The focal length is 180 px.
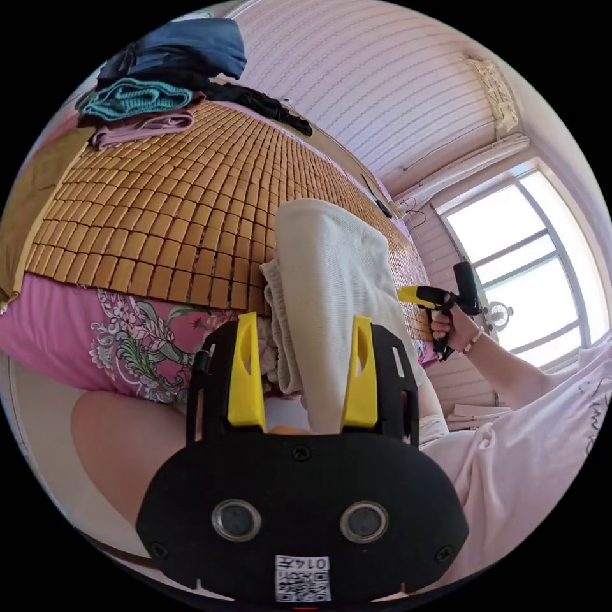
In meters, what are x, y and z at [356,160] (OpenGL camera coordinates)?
(0.455, 1.438, -1.296)

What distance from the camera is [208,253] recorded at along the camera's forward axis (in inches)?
8.10

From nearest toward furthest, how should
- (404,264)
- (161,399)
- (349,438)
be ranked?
1. (349,438)
2. (161,399)
3. (404,264)

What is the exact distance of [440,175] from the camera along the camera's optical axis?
129.0cm

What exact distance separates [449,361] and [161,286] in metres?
2.05

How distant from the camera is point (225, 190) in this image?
0.25 meters

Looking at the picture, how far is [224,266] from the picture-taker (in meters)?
0.21

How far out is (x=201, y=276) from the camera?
19.2cm

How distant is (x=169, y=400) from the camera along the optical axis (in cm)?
15.5

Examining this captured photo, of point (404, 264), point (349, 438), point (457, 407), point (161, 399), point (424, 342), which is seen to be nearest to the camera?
point (349, 438)

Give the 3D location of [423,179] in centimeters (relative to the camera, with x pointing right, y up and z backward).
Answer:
(139.7, 160.6, -153.2)

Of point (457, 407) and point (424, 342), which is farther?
point (457, 407)

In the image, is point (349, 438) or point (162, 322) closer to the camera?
point (349, 438)

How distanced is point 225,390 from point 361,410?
5.7 centimetres

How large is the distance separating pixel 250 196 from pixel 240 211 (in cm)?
5.8

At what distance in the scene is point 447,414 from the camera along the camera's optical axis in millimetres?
1281

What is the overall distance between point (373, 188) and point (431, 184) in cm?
102.7

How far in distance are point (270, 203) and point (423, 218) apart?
2239 millimetres

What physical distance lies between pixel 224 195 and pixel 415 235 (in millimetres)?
2207

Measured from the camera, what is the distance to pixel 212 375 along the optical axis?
0.240ft

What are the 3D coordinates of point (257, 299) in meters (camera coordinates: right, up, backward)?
(-0.066, 0.018, -0.232)

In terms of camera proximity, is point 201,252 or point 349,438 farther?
point 201,252

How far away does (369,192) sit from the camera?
3.219 ft
